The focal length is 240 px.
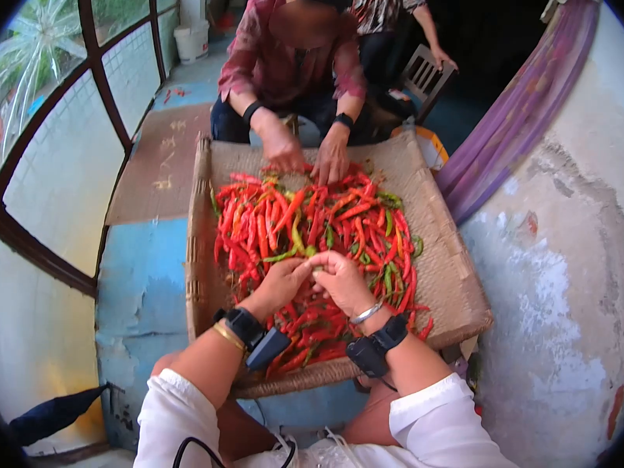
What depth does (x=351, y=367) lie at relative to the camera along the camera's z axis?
33.1 centimetres

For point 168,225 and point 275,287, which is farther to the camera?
point 168,225

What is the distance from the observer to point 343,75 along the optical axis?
1.925ft

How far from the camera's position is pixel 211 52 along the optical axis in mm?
1569

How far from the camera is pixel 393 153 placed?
0.685m

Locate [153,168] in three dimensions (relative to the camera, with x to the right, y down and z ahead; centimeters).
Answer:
(-76.9, -30.8, 94.7)

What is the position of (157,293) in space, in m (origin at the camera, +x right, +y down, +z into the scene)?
(-0.546, 0.214, 0.702)

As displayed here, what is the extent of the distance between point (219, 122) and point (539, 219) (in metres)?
0.921

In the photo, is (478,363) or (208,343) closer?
(208,343)

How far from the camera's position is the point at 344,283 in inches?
13.39

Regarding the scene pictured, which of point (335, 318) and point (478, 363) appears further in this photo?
point (478, 363)

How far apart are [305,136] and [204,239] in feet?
2.841

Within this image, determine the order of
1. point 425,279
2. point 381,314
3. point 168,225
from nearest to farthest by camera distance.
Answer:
point 381,314 < point 425,279 < point 168,225

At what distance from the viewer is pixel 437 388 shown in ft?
0.828

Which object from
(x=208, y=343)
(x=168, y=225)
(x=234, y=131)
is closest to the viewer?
(x=208, y=343)

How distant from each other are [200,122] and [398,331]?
4.443ft

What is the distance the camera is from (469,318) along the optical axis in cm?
41.4

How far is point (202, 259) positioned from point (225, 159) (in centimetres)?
31.3

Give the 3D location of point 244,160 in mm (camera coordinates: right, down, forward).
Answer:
(-183, -198, 615)

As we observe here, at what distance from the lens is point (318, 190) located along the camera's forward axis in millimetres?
556

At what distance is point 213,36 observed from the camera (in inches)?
57.27

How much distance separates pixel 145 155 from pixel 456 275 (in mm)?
1373

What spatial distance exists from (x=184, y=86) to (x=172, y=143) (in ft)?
2.222
